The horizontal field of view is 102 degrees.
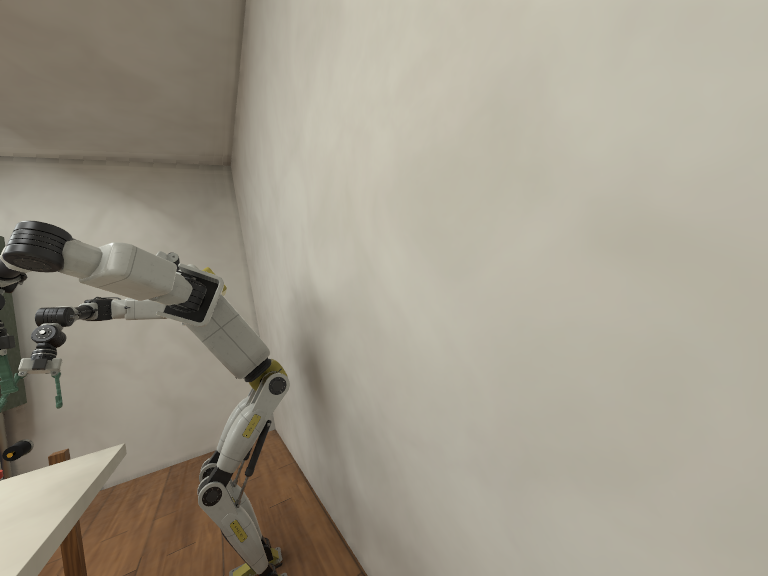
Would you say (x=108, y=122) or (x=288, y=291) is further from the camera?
(x=108, y=122)

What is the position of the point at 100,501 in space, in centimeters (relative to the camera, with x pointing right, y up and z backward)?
(-218.0, -164.2, -240.7)

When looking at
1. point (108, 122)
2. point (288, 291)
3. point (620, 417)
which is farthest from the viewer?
point (108, 122)

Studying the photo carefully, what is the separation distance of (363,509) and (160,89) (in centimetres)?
287.9

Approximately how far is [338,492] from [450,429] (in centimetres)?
114.5

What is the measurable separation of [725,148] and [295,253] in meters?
1.494

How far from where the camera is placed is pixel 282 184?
1596 millimetres

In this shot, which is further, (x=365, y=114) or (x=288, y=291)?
(x=288, y=291)

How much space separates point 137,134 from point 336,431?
2.937 metres

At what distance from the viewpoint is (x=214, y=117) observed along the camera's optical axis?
258.9 centimetres

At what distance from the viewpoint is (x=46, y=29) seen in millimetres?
1665

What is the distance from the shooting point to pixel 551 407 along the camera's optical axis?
1.483 feet

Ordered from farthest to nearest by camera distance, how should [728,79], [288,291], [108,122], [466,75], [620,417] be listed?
[108,122] > [288,291] > [466,75] > [620,417] > [728,79]

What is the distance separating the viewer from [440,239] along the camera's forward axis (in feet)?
1.996

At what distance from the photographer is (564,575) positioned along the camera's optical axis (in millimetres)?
474

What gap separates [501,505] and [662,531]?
0.266 meters

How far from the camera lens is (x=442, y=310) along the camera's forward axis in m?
0.634

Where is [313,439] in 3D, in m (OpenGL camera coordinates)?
(-0.409, -0.878, -1.815)

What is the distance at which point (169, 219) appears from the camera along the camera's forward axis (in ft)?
10.072

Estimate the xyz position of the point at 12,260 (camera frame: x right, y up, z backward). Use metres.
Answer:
(-0.884, 0.065, -0.745)

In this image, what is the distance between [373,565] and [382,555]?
0.163m

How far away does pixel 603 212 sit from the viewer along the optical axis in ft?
1.177

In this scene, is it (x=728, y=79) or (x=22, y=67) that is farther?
(x=22, y=67)
